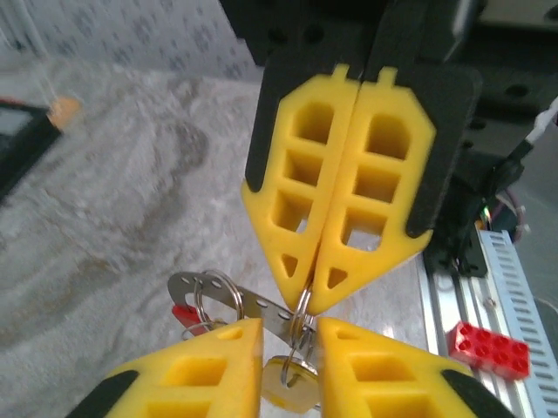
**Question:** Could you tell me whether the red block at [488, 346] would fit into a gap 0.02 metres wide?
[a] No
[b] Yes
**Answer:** a

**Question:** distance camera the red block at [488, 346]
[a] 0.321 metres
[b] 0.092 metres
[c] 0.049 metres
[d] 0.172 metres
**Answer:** a

